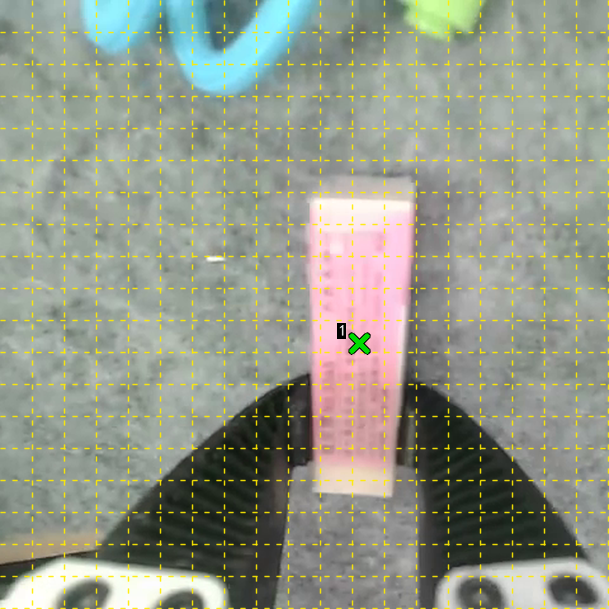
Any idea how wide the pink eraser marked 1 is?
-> 1.7 centimetres
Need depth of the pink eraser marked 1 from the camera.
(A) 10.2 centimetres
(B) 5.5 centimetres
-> A
